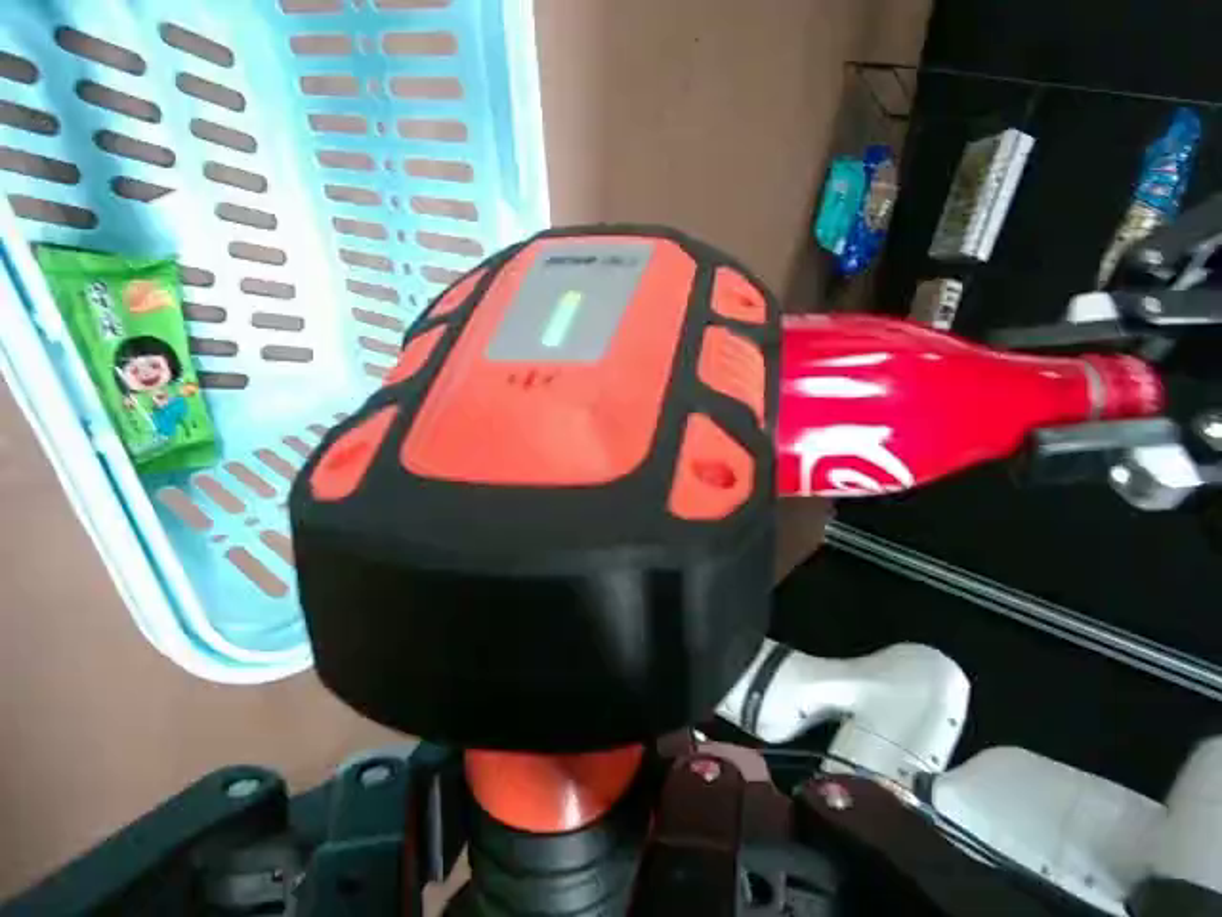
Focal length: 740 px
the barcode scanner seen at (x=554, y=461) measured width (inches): 2
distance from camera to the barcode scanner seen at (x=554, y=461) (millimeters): 87
